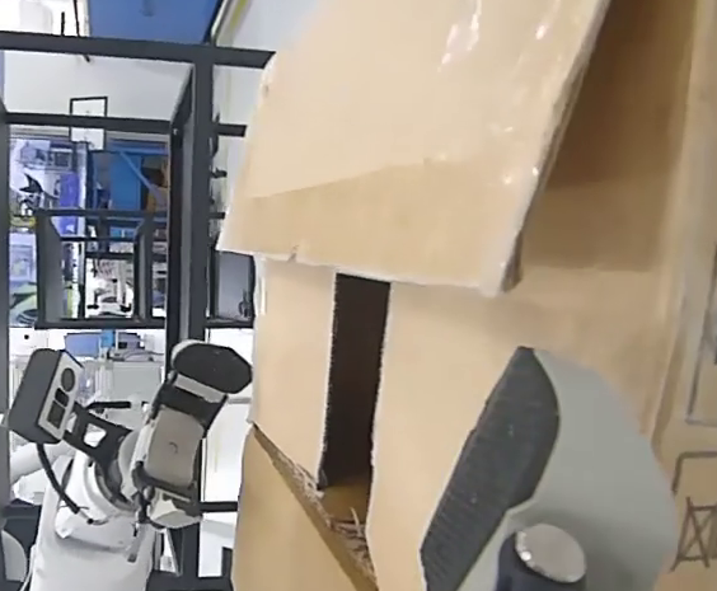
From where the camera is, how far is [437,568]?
0.088 m

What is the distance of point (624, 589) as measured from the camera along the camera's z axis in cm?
8.0

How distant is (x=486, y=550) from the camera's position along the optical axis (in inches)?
3.08

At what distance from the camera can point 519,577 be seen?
0.235ft

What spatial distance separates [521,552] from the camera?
73mm

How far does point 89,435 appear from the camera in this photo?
0.467 metres
